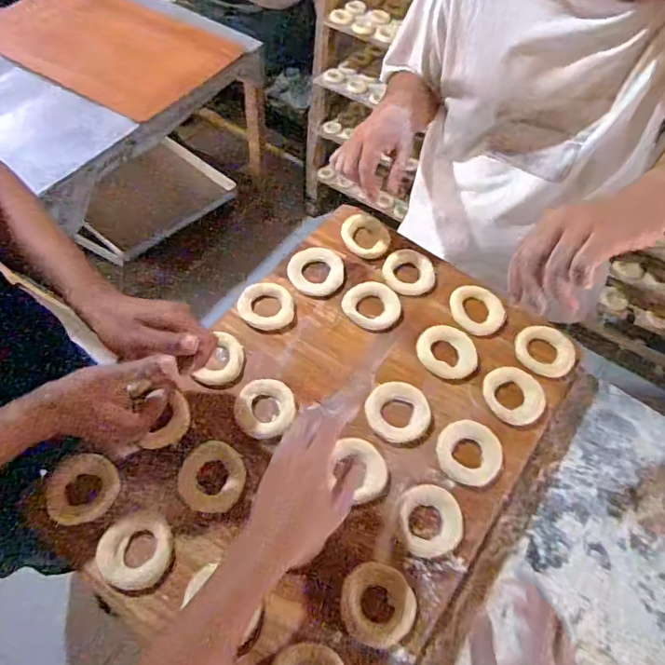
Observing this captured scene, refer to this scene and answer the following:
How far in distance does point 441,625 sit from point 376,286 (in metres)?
0.44

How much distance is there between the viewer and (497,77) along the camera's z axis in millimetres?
767

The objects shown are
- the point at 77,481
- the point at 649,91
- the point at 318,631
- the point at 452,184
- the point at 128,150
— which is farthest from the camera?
the point at 128,150

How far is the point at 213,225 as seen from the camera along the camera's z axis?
6.551 ft

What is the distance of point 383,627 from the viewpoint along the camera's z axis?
1.738ft

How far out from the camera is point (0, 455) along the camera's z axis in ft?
1.61

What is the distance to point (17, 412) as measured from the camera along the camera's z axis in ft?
1.60

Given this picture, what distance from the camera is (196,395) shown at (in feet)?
2.10

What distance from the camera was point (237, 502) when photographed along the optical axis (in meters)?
0.59

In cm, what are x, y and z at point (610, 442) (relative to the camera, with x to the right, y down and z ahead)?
(38.7, 15.4, 72.5)

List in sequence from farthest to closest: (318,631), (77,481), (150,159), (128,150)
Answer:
(150,159)
(128,150)
(77,481)
(318,631)

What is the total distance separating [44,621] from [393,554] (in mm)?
1431

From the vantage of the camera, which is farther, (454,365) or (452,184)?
(452,184)

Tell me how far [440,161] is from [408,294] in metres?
0.34

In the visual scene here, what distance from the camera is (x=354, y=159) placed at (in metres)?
0.73

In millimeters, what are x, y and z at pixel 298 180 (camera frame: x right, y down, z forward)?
(-142, -637, 2177)

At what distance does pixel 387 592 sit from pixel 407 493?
4.26 inches

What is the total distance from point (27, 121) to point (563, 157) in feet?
4.09

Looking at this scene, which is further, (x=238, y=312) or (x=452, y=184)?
(x=452, y=184)

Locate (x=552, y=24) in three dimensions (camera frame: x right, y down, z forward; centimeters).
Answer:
(29.2, -40.9, 69.2)

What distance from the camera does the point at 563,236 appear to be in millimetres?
472

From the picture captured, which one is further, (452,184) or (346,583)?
(452,184)

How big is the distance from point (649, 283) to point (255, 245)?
1.44 meters
